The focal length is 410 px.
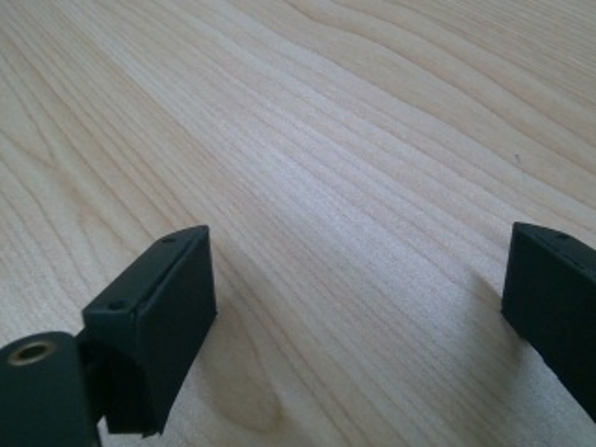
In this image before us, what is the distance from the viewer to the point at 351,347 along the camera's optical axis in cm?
9.9

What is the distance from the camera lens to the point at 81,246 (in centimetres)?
11.7

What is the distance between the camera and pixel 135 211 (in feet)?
0.399

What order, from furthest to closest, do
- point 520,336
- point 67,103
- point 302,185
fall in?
point 67,103 → point 302,185 → point 520,336

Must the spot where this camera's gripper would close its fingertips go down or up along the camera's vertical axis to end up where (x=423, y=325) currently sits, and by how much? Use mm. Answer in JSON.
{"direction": "down", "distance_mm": 19}

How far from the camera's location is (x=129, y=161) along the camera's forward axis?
131 millimetres

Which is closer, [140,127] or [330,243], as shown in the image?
[330,243]

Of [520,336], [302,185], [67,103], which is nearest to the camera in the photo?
[520,336]

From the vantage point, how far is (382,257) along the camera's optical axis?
110mm

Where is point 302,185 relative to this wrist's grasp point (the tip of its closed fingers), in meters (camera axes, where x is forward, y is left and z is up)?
(0.011, 0.015, 0.018)

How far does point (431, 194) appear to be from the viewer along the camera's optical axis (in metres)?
0.118

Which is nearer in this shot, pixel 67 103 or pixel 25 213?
pixel 25 213

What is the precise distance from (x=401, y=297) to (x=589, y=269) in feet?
0.153

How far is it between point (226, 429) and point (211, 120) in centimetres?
9.3

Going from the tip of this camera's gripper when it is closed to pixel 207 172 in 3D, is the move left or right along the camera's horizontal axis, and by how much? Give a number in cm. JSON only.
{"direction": "left", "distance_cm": 4.5}

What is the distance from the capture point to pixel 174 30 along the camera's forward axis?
16.1cm

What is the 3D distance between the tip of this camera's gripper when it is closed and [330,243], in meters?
0.008

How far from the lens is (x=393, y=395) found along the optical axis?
3.65 inches

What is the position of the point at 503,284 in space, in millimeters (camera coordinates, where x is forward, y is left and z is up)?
(99, -53, -15)

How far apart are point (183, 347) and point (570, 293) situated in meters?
0.070

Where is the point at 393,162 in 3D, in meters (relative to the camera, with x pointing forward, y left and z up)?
(0.125, -0.030, 0.019)

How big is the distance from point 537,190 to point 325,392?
8.5cm

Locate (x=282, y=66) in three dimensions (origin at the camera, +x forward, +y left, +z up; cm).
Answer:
(14.9, 0.5, 5.8)

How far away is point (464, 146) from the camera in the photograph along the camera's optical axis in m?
0.126

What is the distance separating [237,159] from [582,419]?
0.114 m

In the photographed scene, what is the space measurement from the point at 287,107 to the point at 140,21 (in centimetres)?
7.7
